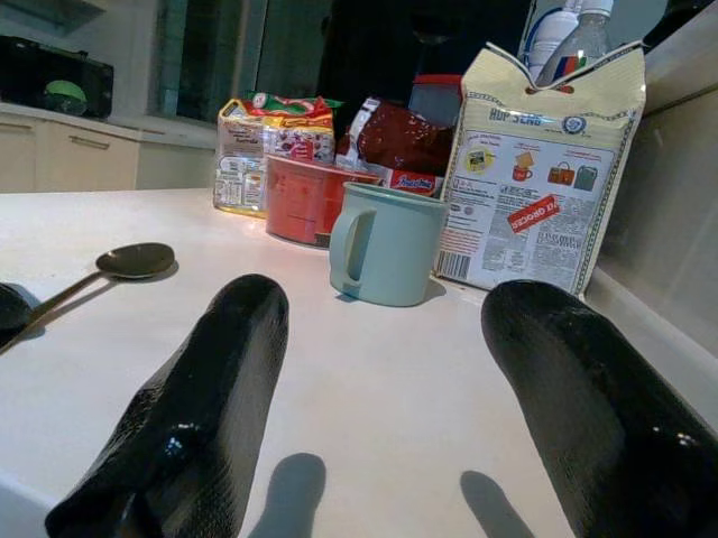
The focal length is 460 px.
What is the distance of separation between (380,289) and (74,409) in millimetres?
215

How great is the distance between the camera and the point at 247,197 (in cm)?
57.6

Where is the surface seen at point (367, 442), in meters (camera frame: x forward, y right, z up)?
(0.170, 0.004, -0.068)

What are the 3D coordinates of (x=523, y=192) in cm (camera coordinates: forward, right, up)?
(40.8, 15.0, 6.4)

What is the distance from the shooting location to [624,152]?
37.6cm

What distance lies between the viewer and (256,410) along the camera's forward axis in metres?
0.079

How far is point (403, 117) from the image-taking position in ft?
1.751

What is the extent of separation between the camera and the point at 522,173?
404mm

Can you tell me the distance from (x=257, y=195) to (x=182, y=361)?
527 millimetres

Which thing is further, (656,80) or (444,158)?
(444,158)

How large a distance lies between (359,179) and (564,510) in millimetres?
411

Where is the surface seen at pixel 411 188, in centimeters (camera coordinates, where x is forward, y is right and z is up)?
(51.5, 6.2, 8.4)

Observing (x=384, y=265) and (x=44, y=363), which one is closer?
(x=44, y=363)

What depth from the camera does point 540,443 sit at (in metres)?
0.084

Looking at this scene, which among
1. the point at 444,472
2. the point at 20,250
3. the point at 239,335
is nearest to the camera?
the point at 239,335

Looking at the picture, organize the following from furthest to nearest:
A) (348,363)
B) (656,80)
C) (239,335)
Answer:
(656,80) → (348,363) → (239,335)

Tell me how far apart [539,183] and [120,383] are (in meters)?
0.360

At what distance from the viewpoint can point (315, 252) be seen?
457 millimetres

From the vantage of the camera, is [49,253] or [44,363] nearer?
[44,363]

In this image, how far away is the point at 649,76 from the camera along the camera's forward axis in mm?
385

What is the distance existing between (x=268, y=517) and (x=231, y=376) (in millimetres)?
84

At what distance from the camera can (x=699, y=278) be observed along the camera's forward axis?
0.944ft

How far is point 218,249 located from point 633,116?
14.42 inches
